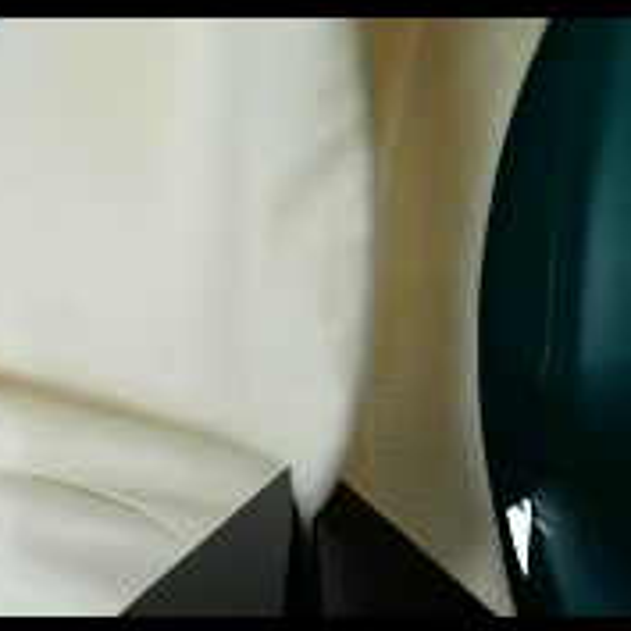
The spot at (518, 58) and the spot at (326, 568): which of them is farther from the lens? The spot at (518, 58).
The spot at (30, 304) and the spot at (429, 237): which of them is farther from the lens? The spot at (30, 304).
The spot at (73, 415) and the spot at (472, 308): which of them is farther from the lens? The spot at (73, 415).
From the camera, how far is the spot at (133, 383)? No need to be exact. Approximately 0.21 m.
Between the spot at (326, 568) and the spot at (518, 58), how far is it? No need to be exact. Approximately 0.11 m.
